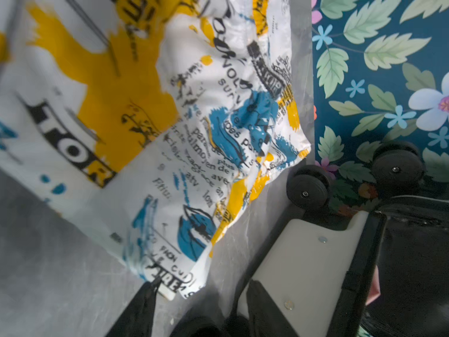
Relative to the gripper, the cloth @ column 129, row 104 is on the left.
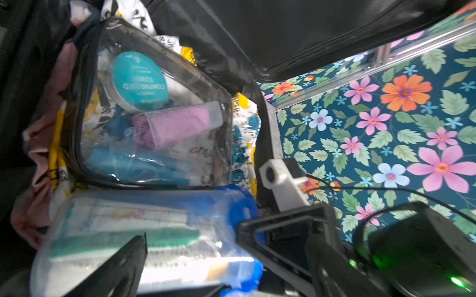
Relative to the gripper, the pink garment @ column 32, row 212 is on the left.
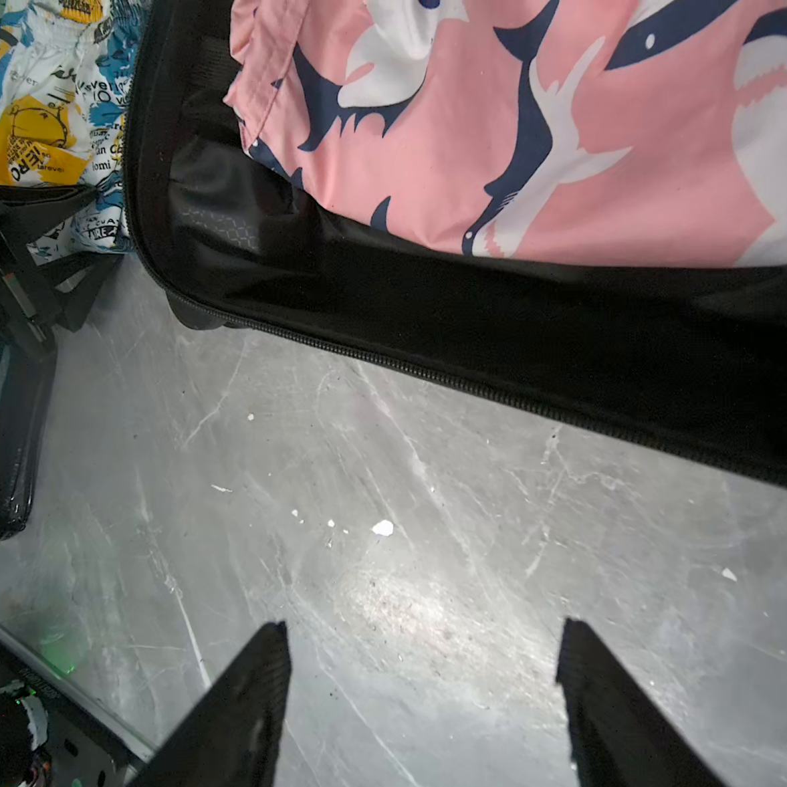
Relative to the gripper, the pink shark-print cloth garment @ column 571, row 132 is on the right.
